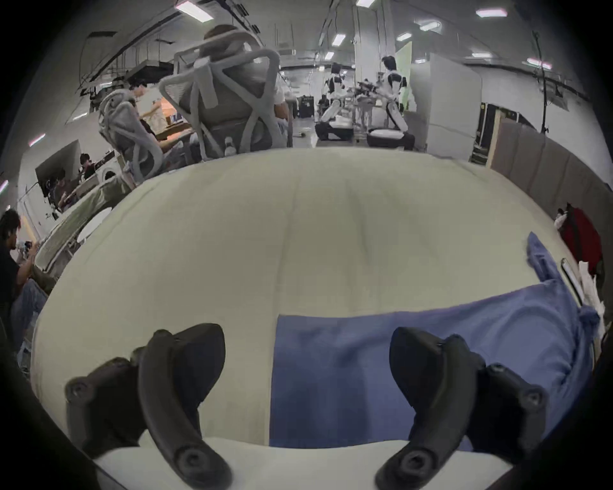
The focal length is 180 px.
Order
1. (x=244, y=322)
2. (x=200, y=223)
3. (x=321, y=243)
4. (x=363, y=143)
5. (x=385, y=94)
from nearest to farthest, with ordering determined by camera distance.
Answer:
(x=244, y=322), (x=321, y=243), (x=200, y=223), (x=385, y=94), (x=363, y=143)

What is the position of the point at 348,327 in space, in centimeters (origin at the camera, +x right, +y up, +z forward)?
(3.7, -7.3, 14.9)

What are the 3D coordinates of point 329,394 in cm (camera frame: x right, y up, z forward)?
(1.7, -11.3, 10.8)

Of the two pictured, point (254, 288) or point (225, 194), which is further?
point (225, 194)

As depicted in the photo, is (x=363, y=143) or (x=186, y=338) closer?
(x=186, y=338)

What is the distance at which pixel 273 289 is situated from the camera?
7.45 inches

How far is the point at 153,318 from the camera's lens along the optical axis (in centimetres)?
15.8

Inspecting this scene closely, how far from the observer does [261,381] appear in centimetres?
11.9

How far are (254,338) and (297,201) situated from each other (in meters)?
0.246

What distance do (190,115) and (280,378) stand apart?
3.116 ft

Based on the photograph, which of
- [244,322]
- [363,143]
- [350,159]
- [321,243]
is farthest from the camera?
[363,143]

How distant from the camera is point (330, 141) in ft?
9.268

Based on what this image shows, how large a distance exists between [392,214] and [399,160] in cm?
39.0

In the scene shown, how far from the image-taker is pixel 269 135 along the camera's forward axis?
0.779 metres

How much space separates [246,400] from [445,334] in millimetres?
184

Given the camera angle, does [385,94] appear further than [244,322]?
Yes

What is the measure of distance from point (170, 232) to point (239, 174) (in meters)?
0.266

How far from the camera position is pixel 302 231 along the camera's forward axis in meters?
0.260

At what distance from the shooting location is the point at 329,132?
2.794 meters

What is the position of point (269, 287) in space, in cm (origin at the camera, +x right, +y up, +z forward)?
(-4.1, -4.6, 19.1)

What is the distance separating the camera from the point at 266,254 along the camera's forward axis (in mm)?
230

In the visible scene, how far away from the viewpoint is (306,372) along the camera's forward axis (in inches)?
4.80

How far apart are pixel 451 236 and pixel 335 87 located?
3.318 m
